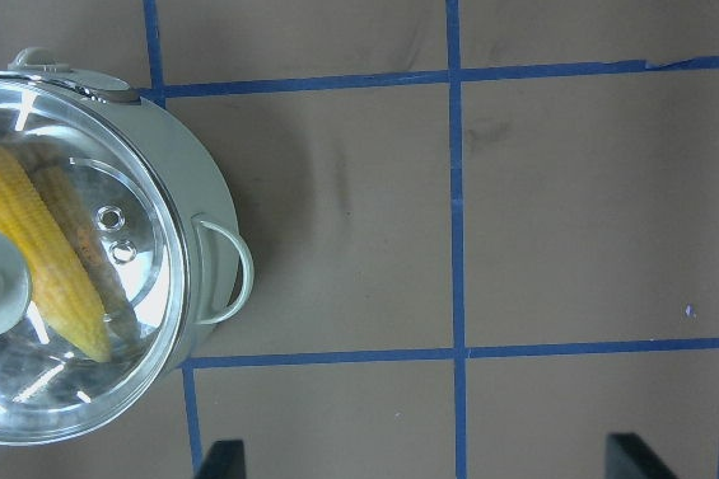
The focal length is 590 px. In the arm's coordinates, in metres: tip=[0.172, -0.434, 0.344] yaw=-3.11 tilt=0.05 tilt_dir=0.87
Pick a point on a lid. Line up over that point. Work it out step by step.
Lid: pixel (75, 247)
Spot straight below the gripper: (406, 246)
Gap right in the image ≈ -0.243 m
Gap up in the image ≈ 0.015 m
Image right, in the arm's axes = (cos(yaw), sin(yaw)) = (cos(-3.11), sin(-3.11)) = (-1.000, -0.032)
Image up, in the arm's axes = (-sin(yaw), cos(yaw)) = (0.032, -1.000)
Move = gap right * image right + gap up * image up = -0.243 * (-1.000, -0.032) + 0.015 * (0.032, -1.000) = (0.243, -0.007) m
Goal = tip + move = (0.172, -0.434) + (0.243, -0.007) = (0.415, -0.441) m
Length of the move = sqrt(0.243^2 + (-0.007)^2) = 0.243 m
Already lined up (within 0.02 m)? 0.243 >= 0.02, so no
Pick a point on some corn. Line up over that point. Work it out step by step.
Corn: pixel (5, 202)
Spot straight below the gripper: (406, 246)
Gap right in the image ≈ -0.282 m
Gap up in the image ≈ 0.049 m
Image right, in the arm's axes = (cos(yaw), sin(yaw)) = (cos(-3.11), sin(-3.11)) = (-1.000, -0.032)
Image up, in the arm's axes = (-sin(yaw), cos(yaw)) = (0.032, -1.000)
Move = gap right * image right + gap up * image up = -0.282 * (-1.000, -0.032) + 0.049 * (0.032, -1.000) = (0.284, -0.040) m
Goal = tip + move = (0.172, -0.434) + (0.284, -0.040) = (0.456, -0.474) m
Length of the move = sqrt(0.284^2 + (-0.040)^2) = 0.287 m
Already lined up (within 0.02 m)? 0.287 >= 0.02, so no
